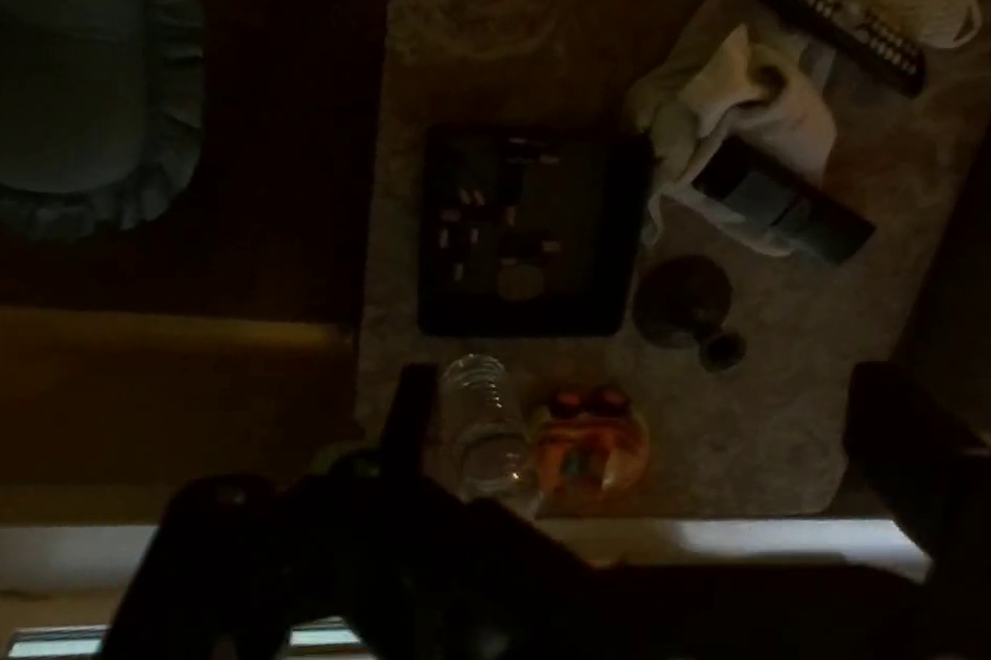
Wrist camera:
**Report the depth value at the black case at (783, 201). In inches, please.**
24.6 inches.

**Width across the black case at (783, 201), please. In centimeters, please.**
5.0 centimeters.

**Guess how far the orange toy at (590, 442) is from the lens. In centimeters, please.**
70.8 centimeters.

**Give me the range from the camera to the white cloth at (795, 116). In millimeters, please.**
560 millimeters.

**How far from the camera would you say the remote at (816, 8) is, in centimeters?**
54.8 centimeters.

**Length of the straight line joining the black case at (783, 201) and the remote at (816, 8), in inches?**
5.9 inches.

